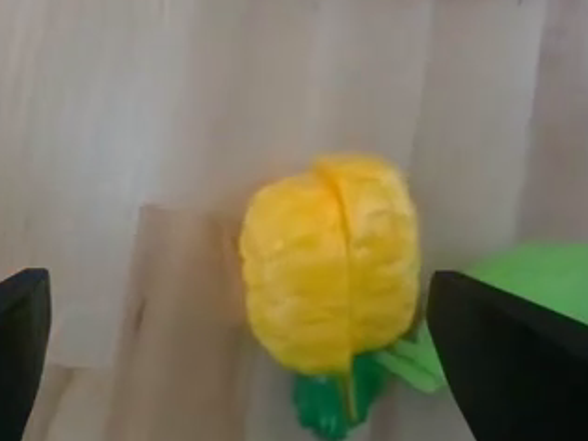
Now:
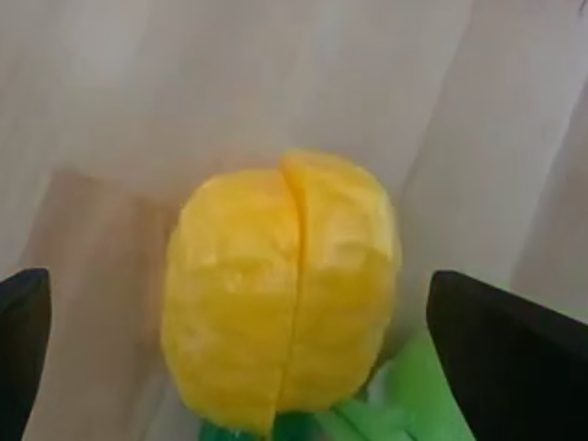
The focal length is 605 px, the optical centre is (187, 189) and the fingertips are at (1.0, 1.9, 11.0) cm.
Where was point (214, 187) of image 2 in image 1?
[267, 193]
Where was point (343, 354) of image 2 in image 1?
[390, 296]
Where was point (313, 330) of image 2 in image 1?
[364, 281]
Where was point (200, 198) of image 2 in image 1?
[258, 203]
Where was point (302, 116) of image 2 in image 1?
[319, 127]
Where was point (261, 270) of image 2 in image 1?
[317, 243]
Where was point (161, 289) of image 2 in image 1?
[241, 281]
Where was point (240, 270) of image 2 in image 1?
[302, 247]
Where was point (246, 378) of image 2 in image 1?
[323, 329]
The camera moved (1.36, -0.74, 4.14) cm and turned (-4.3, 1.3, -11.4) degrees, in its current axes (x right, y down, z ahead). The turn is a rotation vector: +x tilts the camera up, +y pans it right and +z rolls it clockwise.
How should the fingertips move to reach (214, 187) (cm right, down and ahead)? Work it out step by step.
Match in image 1: (267, 193)
Lens distortion: small
Without the rotation = (267, 193) rotated by (4.3, -1.3, 11.4) degrees = (255, 162)
Disparity in x = 255 − 214 = 41 px
Pixels from centre = 255 − 187 = 68 px
Depth = (focal length × move right − pixels from centre × move ahead) ÷ disparity = (605 × 1.36 − 68 × 4.14) ÷ 41 = (822.8 − 281.52) ÷ 41 = 541.28 ÷ 41 = 13.2 cm
Right of the camera = (x − centre x) × depth ÷ focal length = (214 − 187) × 13.2 ÷ 605 = 0.6 cm
Down from the camera = (y − centre y) × depth ÷ focal length = (187 − 189) × 13.2 ÷ 605 = 0.0 cm
From the fingertips = (right, down, depth) − fingertips = (0.6, 0.0, 13.2) − (1.0, 1.9, 11.0) = (-0.4, -1.9, 2.2) cm
Would closing now pinch that exact spot? no
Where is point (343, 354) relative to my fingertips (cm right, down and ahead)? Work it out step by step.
Match in image 1: (390, 296)
Lens distortion: small
Without the rotation = (390, 296) rotated by (4.3, -1.3, 11.4) degrees = (352, 285)
Disparity in y = 285 − 354 = -69 px
Pixels from centre = 285 − 189 = 96 px
Depth = (focal length × move down − pixels from centre × move ahead) ÷ disparity = (605 × (-0.74) − 96 × 4.14) ÷ (-69) = (-447.7 − 397.44) ÷ (-69) = -845.14 ÷ (-69) = 12.2 cm
Right of the camera = (x − centre x) × depth ÷ focal length = (343 − 187) × 12.2 ÷ 605 = 3.1 cm
Down from the camera = (y − centre y) × depth ÷ focal length = (354 − 189) × 12.2 ÷ 605 = 3.3 cm
From the fingertips = (right, down, depth) − fingertips = (3.1, 3.3, 12.2) − (1.0, 1.9, 11.0) = (2.1, 1.4, 1.2) cm
Would closing now pinch that exact spot? maybe
